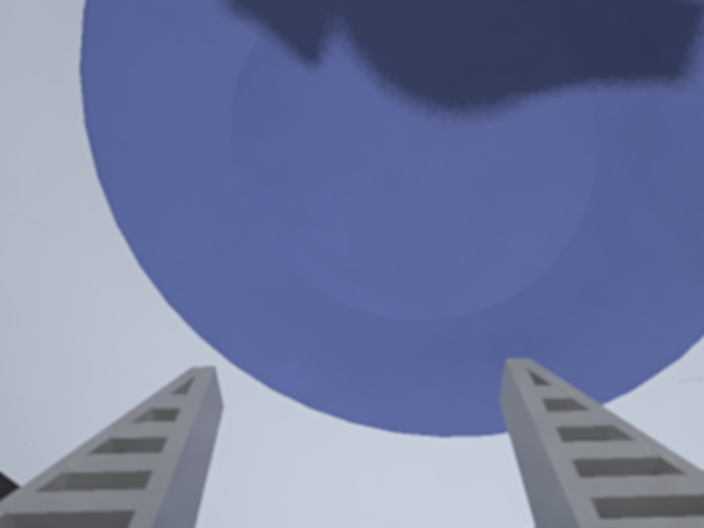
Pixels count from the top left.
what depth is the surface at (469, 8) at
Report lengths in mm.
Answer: 169 millimeters
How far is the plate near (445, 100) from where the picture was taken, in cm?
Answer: 18.6 centimeters
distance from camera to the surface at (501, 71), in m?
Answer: 0.176 meters
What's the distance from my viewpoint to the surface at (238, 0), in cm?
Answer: 18.5 centimeters
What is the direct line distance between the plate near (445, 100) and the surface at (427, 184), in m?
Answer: 0.034 meters
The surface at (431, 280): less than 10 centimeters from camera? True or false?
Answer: false
